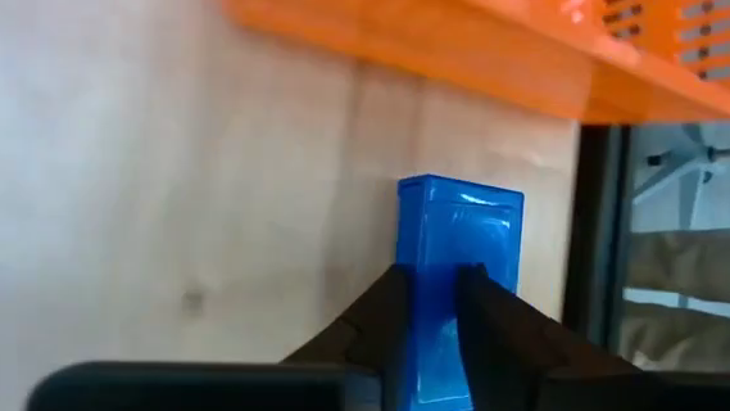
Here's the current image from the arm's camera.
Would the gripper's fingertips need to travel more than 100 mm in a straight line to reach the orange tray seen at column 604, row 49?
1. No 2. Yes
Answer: 1
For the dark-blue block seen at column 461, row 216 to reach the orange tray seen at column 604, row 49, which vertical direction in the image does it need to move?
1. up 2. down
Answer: 1
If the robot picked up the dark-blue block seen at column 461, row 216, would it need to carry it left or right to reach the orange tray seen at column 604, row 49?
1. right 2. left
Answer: 1
